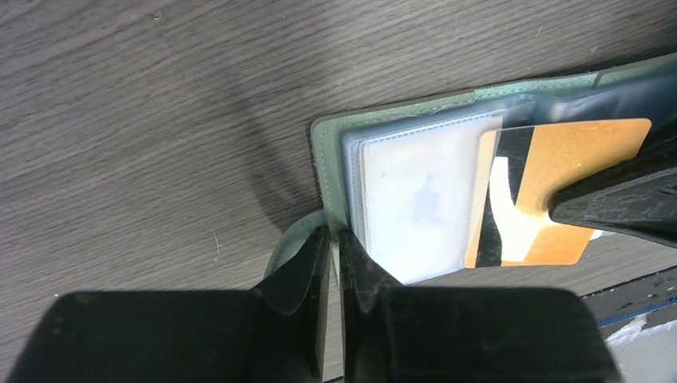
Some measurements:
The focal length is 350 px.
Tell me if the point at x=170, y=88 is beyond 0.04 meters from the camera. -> Yep
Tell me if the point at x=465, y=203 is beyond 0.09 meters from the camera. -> Yep
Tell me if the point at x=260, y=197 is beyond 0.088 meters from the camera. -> Yep
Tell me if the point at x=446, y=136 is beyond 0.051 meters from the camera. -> Yep
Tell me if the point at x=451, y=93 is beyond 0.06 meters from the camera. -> Yep
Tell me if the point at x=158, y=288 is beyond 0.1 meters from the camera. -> Yep
